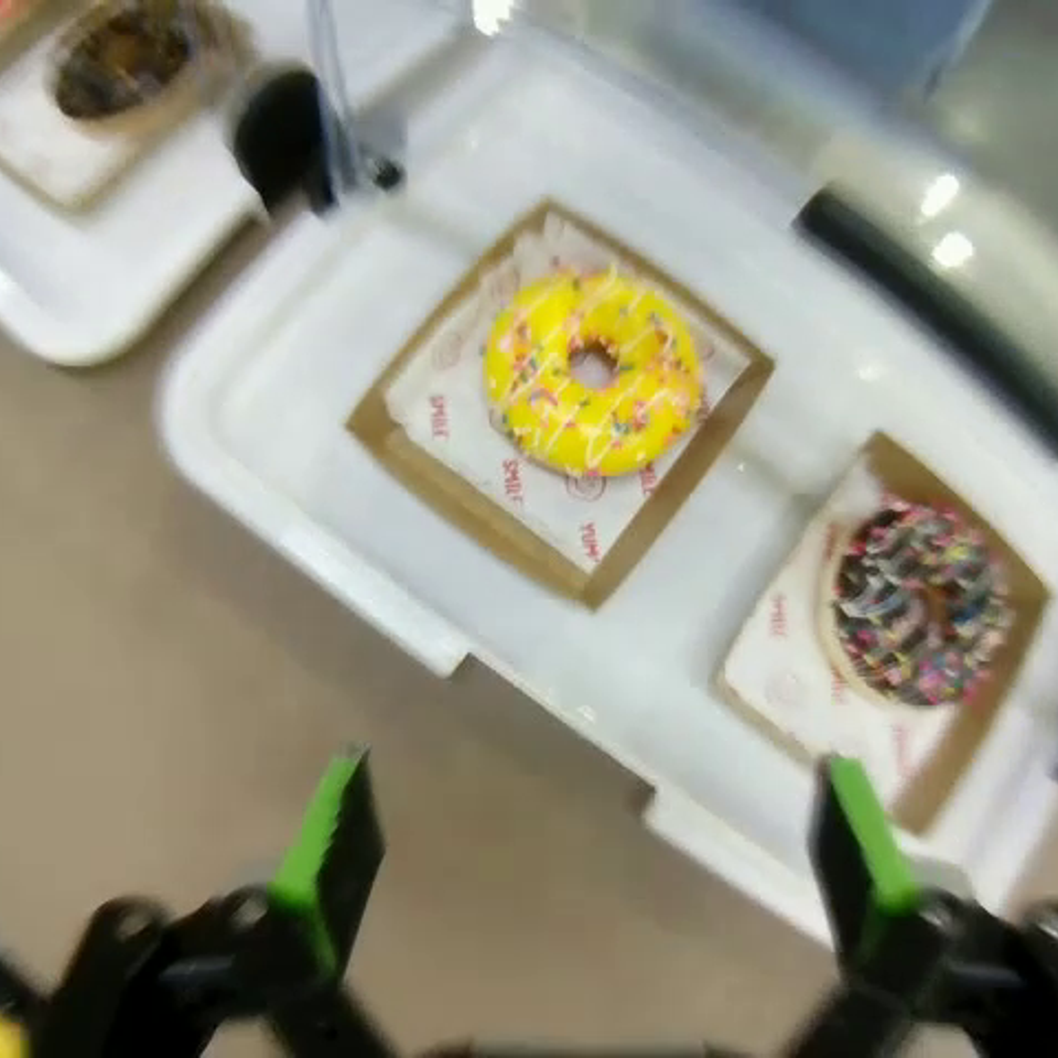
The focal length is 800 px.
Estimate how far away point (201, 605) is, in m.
0.330
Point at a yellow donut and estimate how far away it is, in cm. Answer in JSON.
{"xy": [565, 424], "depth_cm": 32.0}
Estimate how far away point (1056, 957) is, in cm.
7.4
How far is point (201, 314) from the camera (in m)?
0.346
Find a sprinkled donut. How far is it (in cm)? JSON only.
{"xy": [918, 616], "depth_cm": 32.3}
